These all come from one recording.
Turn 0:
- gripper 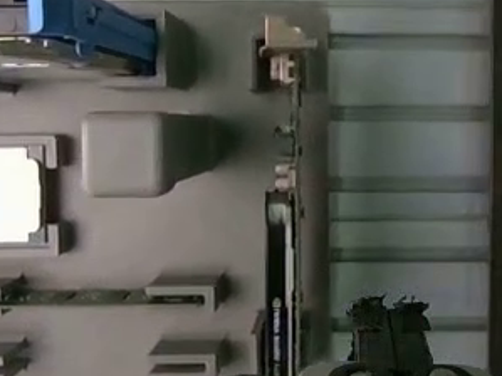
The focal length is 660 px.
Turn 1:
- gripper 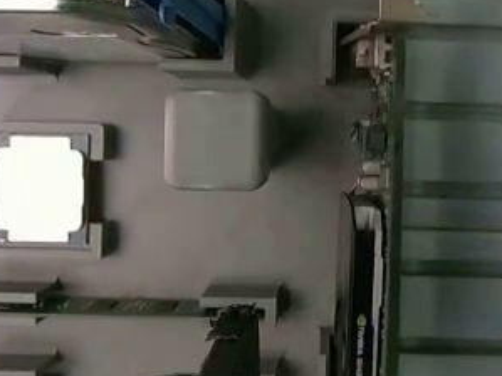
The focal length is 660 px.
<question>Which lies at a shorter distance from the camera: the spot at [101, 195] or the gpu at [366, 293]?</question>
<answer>gpu at [366, 293]</answer>
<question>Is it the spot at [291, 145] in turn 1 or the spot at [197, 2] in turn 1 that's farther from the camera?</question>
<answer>spot at [291, 145] in turn 1</answer>
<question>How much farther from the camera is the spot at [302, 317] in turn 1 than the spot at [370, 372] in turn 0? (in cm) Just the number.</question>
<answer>21.9</answer>
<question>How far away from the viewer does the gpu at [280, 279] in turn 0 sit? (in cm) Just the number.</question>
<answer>29.4</answer>
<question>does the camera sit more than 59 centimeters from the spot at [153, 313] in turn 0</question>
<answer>No.</answer>
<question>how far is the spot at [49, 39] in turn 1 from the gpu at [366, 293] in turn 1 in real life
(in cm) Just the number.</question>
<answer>15.0</answer>
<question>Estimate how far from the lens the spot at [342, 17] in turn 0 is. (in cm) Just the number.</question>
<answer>35.6</answer>
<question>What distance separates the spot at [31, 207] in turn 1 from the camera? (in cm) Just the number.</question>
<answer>32.9</answer>
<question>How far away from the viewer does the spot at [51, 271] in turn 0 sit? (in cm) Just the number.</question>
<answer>38.6</answer>
